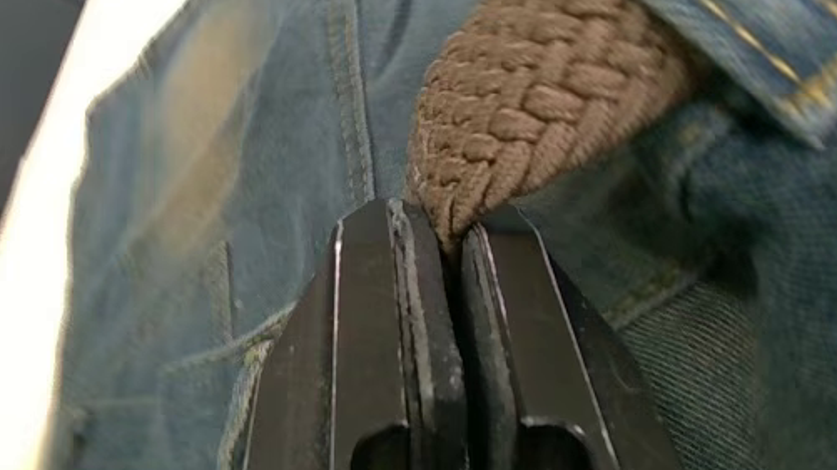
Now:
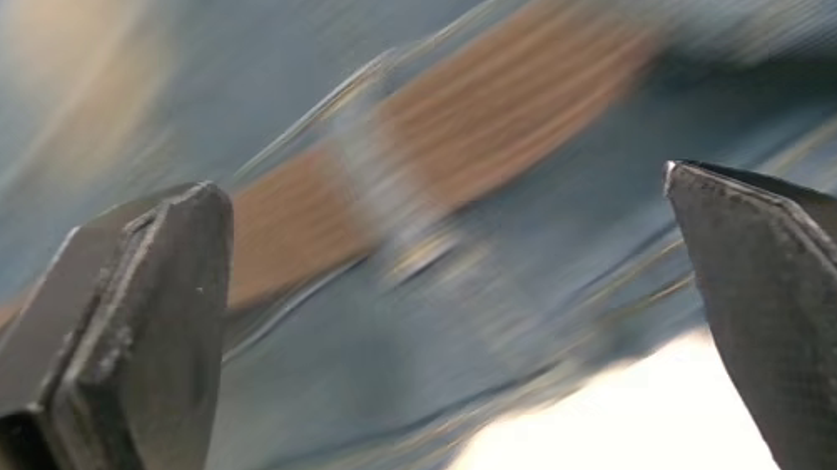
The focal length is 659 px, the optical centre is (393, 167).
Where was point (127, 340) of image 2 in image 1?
on the gripper
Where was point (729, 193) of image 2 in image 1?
on the gripper
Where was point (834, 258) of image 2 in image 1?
on the gripper
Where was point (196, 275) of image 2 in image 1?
on the gripper
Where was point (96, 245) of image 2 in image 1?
on the gripper
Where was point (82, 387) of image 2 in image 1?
on the gripper
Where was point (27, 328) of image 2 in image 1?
on the gripper
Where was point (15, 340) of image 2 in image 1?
on the gripper
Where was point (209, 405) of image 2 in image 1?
on the gripper
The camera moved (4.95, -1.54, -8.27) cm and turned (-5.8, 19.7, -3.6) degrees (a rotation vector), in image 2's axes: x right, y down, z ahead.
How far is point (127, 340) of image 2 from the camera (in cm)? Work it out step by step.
In image 1: it moves with the camera, so can't triangulate
Depth ~ 6.1 cm
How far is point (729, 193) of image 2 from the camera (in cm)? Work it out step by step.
In image 1: it moves with the camera, so can't triangulate
Depth ~ 8.5 cm
